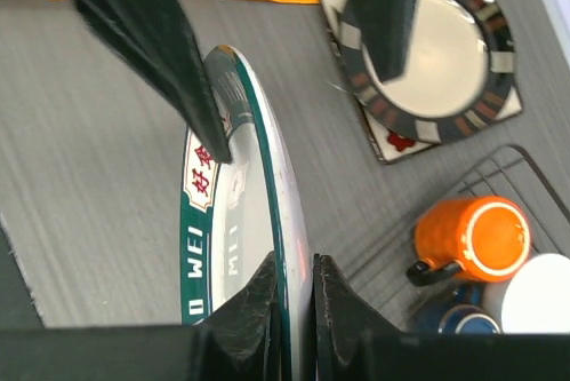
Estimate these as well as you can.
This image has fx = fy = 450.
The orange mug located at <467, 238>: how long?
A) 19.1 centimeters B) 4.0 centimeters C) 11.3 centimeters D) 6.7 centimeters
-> C) 11.3 centimeters
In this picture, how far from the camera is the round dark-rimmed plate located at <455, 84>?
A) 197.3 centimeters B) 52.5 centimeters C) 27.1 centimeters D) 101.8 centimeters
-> B) 52.5 centimeters
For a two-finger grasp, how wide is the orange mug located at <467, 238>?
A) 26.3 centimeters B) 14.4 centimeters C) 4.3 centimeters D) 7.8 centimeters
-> D) 7.8 centimeters
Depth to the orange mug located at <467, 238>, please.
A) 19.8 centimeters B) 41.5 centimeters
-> B) 41.5 centimeters
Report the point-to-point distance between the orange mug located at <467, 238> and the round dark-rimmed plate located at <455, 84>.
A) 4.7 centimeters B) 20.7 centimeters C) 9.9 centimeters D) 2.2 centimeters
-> B) 20.7 centimeters
